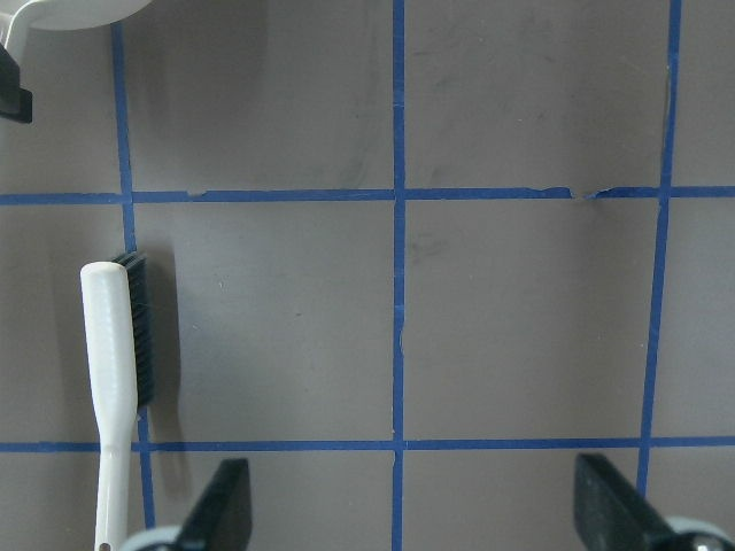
Input: Which way should you move, and how far in each direction, so you point directly at the brush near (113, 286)?
A: right by 22 centimetres, up by 2 centimetres
B: right by 22 centimetres, down by 2 centimetres
C: left by 22 centimetres, up by 2 centimetres
D: left by 22 centimetres, down by 2 centimetres
Output: C
Input: How far must I push the gripper forward so the fingertips line up with the brush?
A: 3 centimetres
B: 13 centimetres
C: 6 centimetres
D: 27 centimetres
Output: D
